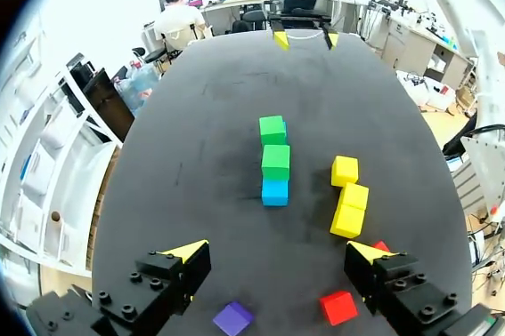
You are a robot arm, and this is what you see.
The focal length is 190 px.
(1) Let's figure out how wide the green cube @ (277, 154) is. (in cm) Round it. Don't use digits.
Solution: three centimetres
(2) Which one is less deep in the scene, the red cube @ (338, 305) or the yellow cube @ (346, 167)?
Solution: the red cube
